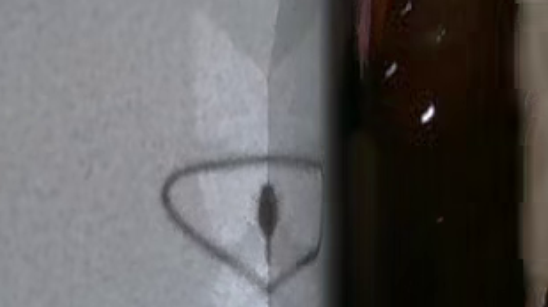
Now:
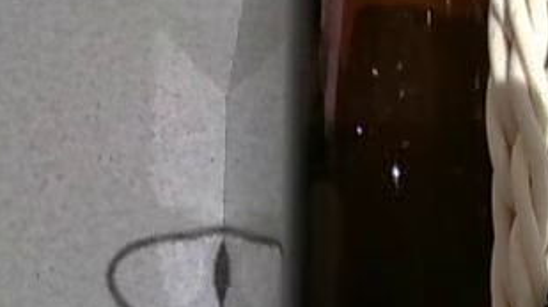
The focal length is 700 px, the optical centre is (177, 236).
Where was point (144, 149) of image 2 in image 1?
[187, 134]
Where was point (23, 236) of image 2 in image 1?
[72, 224]
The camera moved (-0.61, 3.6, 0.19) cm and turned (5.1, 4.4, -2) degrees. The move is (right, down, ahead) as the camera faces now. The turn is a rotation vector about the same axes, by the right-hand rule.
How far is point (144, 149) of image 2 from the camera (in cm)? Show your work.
In image 1: (187, 134)
Lens distortion: small
Without the rotation = (187, 134) rotated by (-5.1, -4.4, 2) degrees = (136, 196)
Parallax in y = 196 - 149 = 47 px
Pixels from centre = 196 - 236 = -40 px
Depth = (focal length * move down - pixels from centre * move ahead) / parallax = (700 * 3.6 - (-40) * 0.19) / 47 = (2520 - (-7.6)) / 47 = 2527.6 / 47 = 53.8 cm
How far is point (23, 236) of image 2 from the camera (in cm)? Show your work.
In image 1: (72, 224)
Lens distortion: small
Without the rotation = (72, 224) rotated by (-5.1, -4.4, 2) degrees = (15, 282)
Parallax in y = 282 - 236 = 46 px
Pixels from centre = 282 - 236 = 46 px
Depth = (focal length * move down - pixels from centre * move ahead) / parallax = (700 * 3.6 - 46 * 0.19) / 46 = (2520 - 8.74) / 46 = 2511.26 / 46 = 54.6 cm
